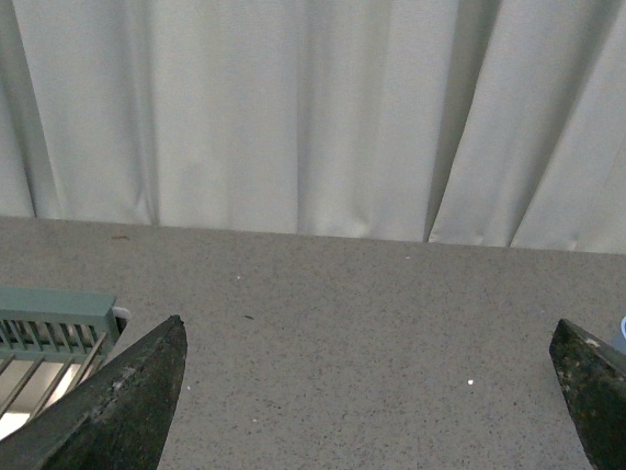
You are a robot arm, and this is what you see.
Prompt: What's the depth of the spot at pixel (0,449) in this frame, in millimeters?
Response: 61 mm

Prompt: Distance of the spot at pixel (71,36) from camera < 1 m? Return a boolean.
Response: True

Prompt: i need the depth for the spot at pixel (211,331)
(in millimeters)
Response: 482 mm

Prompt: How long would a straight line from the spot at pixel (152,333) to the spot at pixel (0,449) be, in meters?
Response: 0.03 m

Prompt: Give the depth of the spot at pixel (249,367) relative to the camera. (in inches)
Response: 17 in

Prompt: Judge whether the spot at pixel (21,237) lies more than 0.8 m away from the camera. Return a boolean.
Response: False

